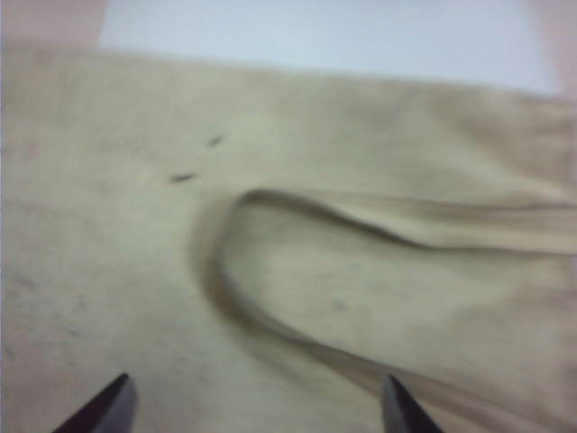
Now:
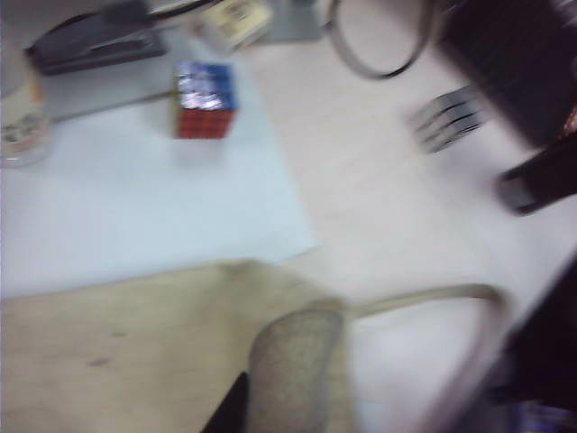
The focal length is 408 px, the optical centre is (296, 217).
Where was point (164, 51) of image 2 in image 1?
out of view
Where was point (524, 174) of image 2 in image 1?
out of view
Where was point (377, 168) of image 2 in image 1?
out of view
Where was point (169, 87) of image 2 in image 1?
out of view
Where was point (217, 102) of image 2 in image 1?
out of view
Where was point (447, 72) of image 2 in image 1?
out of view
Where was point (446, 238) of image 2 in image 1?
out of view
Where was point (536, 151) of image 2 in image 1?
out of view
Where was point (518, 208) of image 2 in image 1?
out of view
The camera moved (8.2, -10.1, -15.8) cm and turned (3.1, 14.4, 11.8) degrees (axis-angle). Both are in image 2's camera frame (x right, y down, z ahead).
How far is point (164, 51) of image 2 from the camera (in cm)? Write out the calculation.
Match in image 1: out of view, so can't triangulate
Depth ≈ 48.1 cm
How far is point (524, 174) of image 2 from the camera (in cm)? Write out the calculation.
Match in image 1: out of view, so can't triangulate
Depth ≈ 59.5 cm
